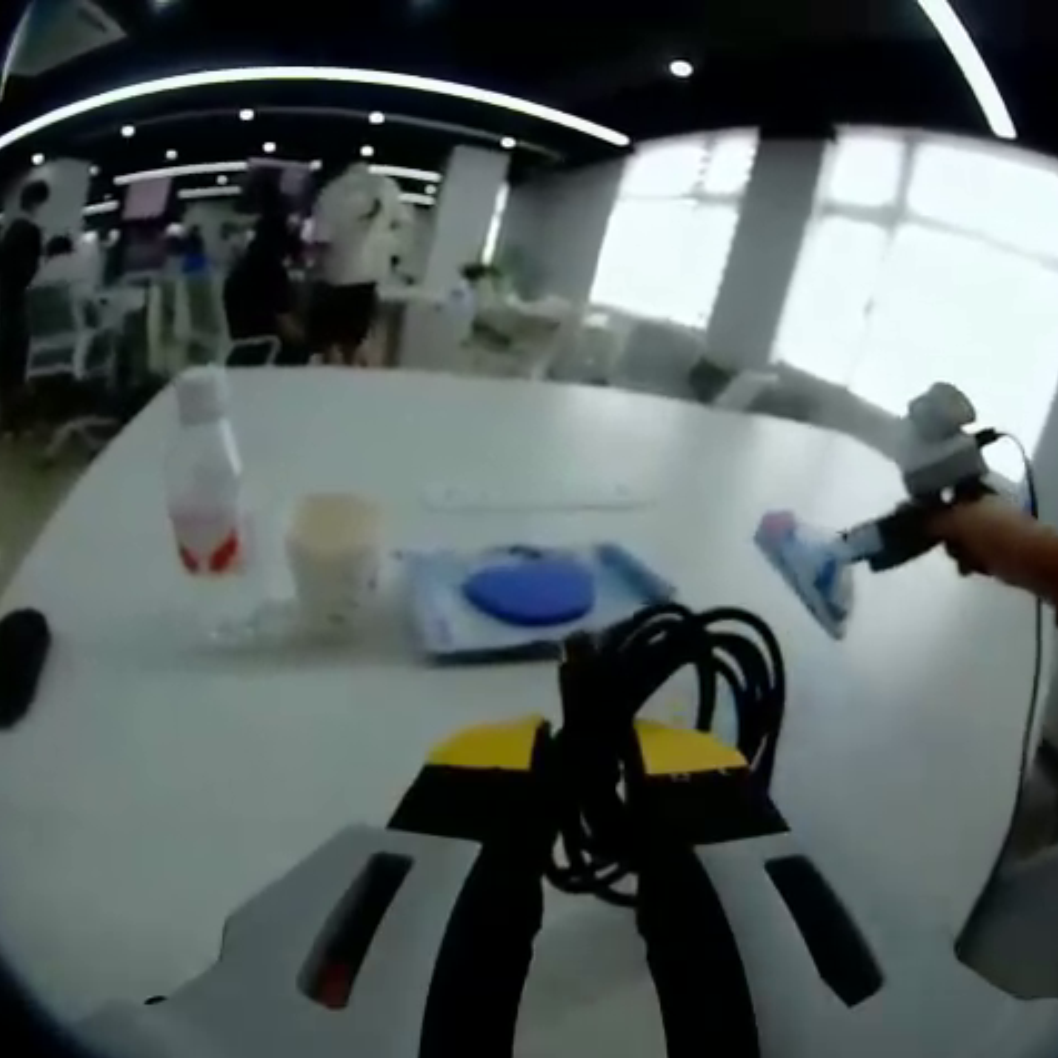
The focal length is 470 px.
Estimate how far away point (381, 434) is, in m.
0.598
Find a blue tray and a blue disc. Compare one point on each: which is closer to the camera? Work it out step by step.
Blue tray: at (434, 596), depth ≈ 32.7 cm
Blue disc: at (527, 590), depth ≈ 36.6 cm
Comparison: 32.7 < 36.6
Closer: blue tray
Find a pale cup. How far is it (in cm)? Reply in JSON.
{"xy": [336, 556], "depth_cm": 24.7}
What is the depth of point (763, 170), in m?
2.401
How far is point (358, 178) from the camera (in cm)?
172.6
